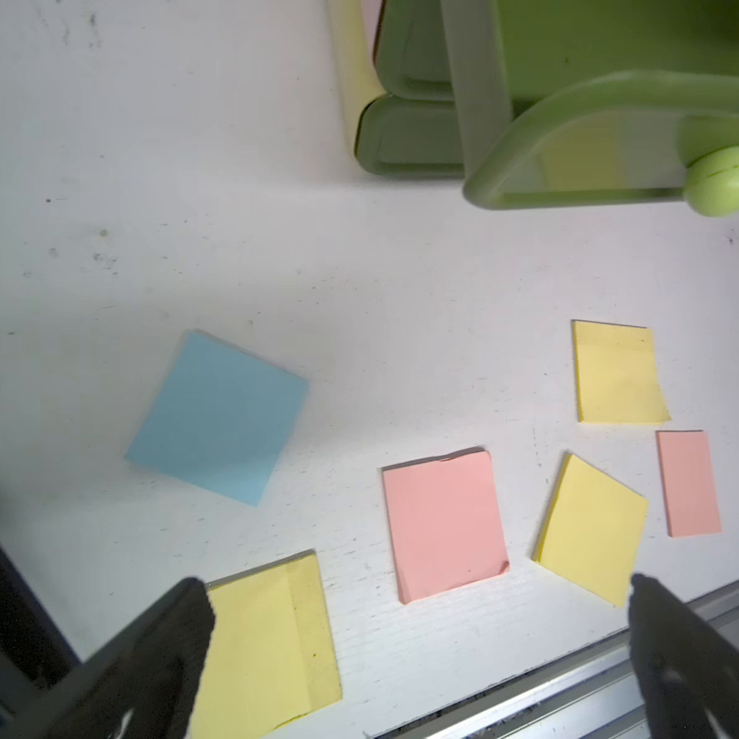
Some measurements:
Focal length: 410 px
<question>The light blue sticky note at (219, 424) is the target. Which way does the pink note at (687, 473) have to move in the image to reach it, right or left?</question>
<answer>left</answer>
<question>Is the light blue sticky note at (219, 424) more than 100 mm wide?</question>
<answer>no</answer>
